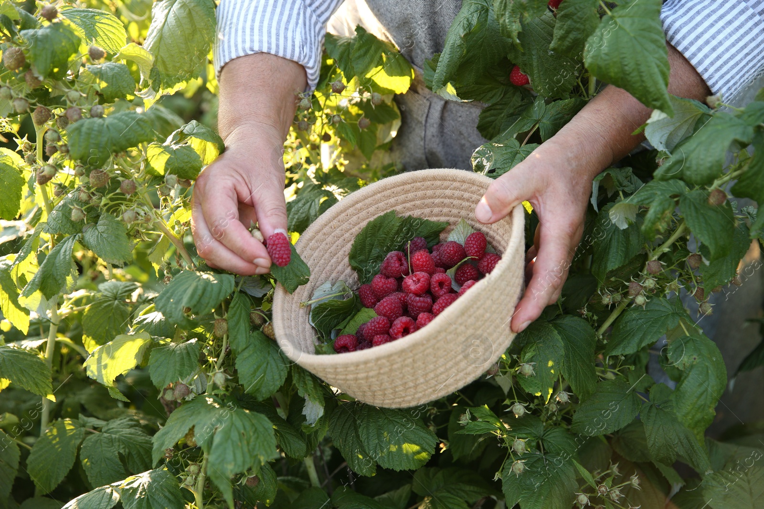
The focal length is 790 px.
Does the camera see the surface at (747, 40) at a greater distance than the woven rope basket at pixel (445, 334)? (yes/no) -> yes
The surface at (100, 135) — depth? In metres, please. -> about 0.60 m
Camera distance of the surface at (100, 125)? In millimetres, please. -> about 598 mm
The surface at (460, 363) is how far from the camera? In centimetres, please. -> about 62 cm
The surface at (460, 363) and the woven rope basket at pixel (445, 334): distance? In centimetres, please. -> about 5 cm
